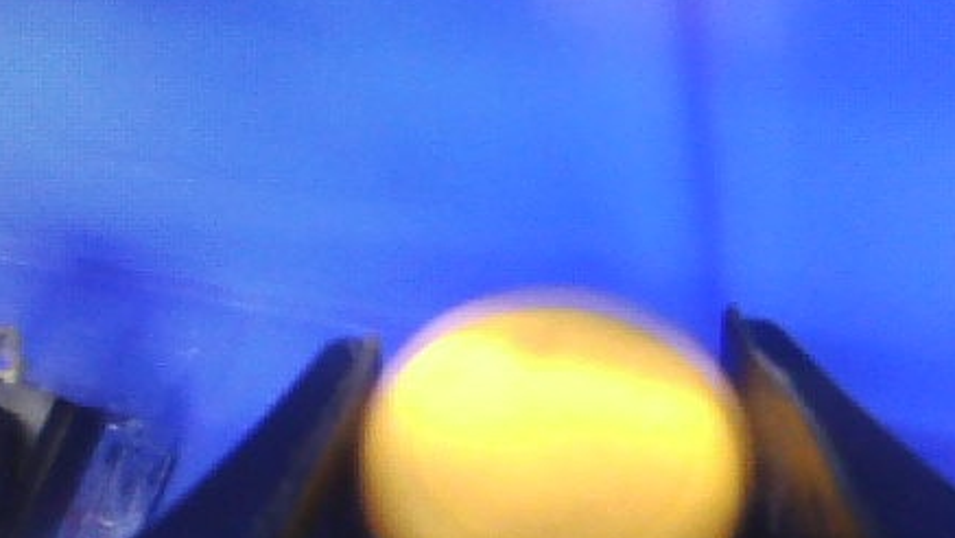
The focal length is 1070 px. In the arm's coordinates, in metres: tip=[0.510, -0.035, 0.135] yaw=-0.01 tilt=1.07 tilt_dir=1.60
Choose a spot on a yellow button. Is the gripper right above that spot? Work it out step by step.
Yellow button: pixel (560, 460)
Where the gripper would land: (558, 415)
Gap right in the picture ≈ 0.001 m
Gap up in the picture ≈ -0.016 m
Picture right, in the arm's axes = (cos(yaw), sin(yaw)) = (cos(-0.01), sin(-0.01)) = (1.000, -0.010)
Picture up, in the arm's axes = (-sin(yaw), cos(yaw)) = (0.010, 1.000)
Move = gap right × picture right + gap up × picture up = 0.001 × (1.000, -0.010) + (-0.016) × (0.010, 1.000) = (0.001, -0.016) m
New position = tip + move = (0.510, -0.035) + (0.001, -0.016) = (0.511, -0.051) m
Distance to move = √(0.001² + (-0.016)²) = 0.016 m
Lined up (within 0.02 m)? 0.016 < 0.02, so yes
